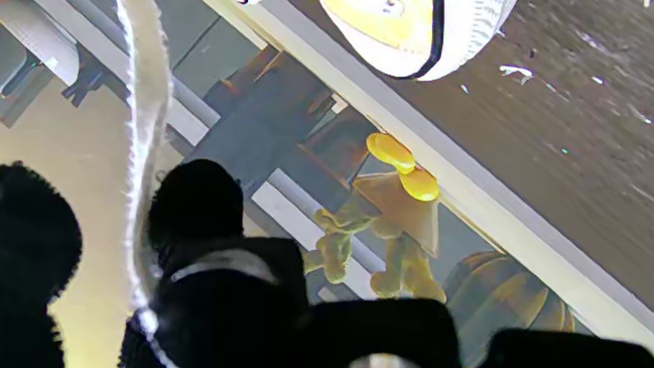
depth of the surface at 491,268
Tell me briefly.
The camera is 20.6 in from the surface at 491,268.

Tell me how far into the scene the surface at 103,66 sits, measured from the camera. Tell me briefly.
The depth is 23.1 in.

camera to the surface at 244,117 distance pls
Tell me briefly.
22.2 in, roughly.

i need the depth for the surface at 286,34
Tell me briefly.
The camera is 21.8 in from the surface at 286,34.

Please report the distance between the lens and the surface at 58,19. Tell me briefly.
23.2 in.

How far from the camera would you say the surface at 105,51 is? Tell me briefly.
Looks like 23.1 in.

